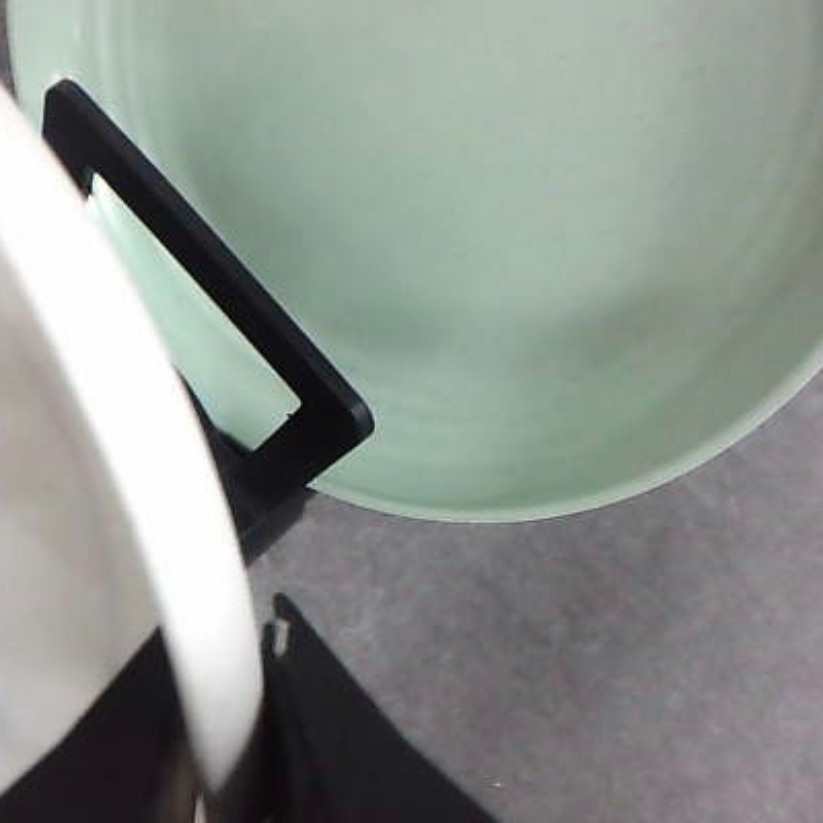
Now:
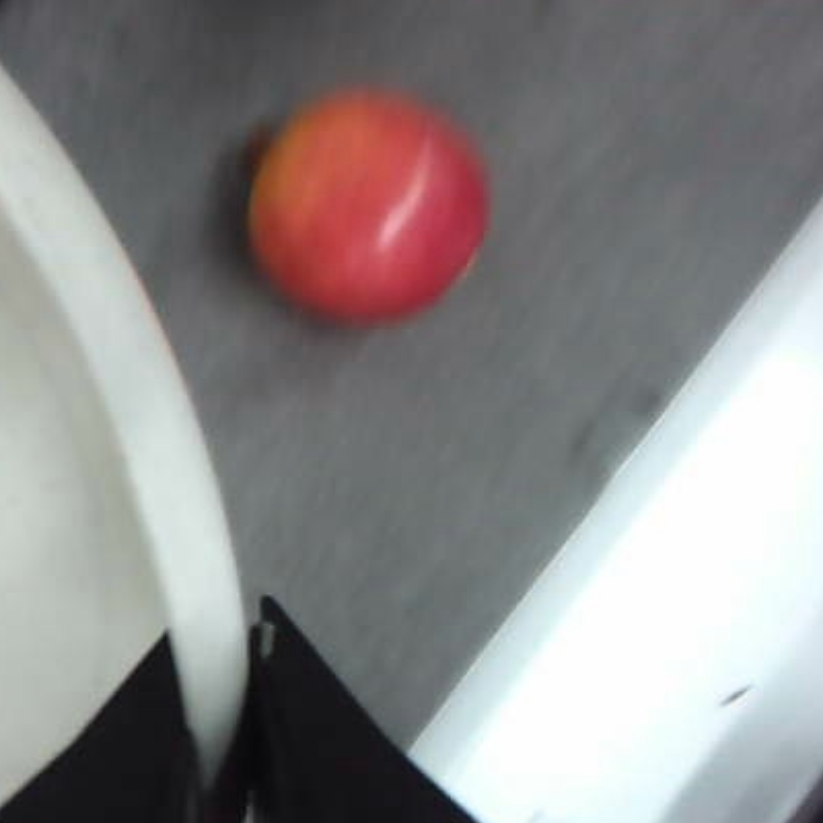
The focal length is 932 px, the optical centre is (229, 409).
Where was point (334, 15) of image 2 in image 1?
[618, 742]
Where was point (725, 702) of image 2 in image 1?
out of view
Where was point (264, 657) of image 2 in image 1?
on the gripper
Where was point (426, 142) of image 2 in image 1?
out of view
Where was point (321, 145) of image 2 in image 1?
out of view
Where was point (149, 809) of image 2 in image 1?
on the gripper
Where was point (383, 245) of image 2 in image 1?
out of view
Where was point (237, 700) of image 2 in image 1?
on the gripper
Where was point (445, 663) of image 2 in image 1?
out of view
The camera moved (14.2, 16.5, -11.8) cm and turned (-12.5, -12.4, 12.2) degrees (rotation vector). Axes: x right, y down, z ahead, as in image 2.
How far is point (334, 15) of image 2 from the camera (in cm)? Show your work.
Match in image 1: (618, 742)
Lens distortion: small
Corrected for the turn = (618, 742) rotated by (12.5, 12.4, -12.2) degrees = (905, 437)
Shift in x = 905 - 334 = 571 px
Pixels from centre = 905 - 229 = 676 px
Depth = (focal length * move right - pixels from centre * move ahead) / shift = (932 * 14.2 - 676 * (-11.8)) / 571 = (13234.4 - (-7976.8)) / 571 = 21211.2 / 571 = 37.1 cm
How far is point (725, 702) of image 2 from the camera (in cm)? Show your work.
Match in image 1: out of view, so can't triangulate
Depth ≈ 34.4 cm
